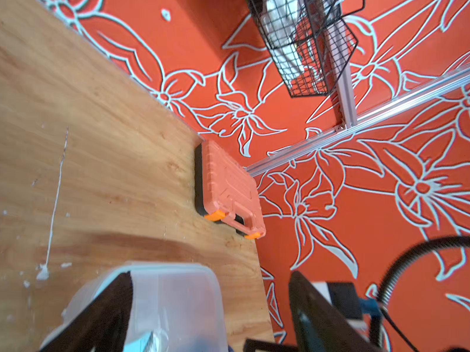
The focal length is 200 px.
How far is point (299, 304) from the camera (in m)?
0.08
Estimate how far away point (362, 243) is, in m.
0.53
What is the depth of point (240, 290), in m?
0.47
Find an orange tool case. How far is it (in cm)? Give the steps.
Pixel: (227, 200)
Opposite edges: (214, 142), (232, 226)
Size in pixels = √((232 - 214)² + (226 - 142)²) = 86 px
Real size ≈ 20.5 cm
Depth = focal length × real size / size in pixels = 200 × 20.5 / 86 = 47.7 cm
